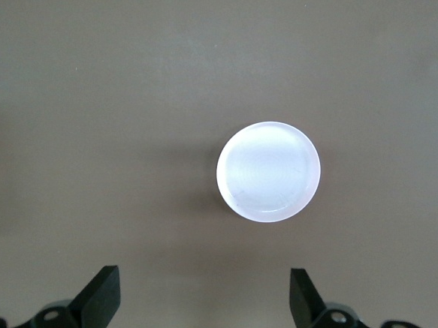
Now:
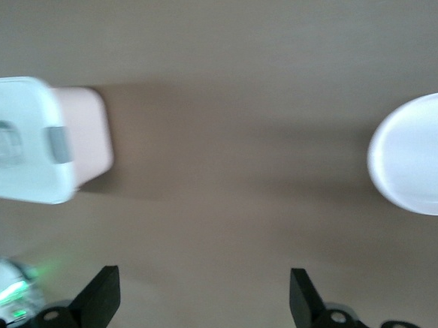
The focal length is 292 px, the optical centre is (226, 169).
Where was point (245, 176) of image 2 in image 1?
[103, 196]
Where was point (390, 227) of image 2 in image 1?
[237, 236]
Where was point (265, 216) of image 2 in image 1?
[126, 236]
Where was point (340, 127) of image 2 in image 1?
[191, 149]
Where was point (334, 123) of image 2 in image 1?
[186, 145]
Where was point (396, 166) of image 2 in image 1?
[238, 182]
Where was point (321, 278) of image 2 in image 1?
[183, 292]
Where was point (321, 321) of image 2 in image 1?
on the gripper
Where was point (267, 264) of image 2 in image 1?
[130, 286]
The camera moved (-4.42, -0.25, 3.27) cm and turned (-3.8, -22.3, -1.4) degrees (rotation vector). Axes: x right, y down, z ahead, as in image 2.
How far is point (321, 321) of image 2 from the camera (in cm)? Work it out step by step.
Match in image 1: it moves with the camera, so can't triangulate
Depth: about 10.5 cm
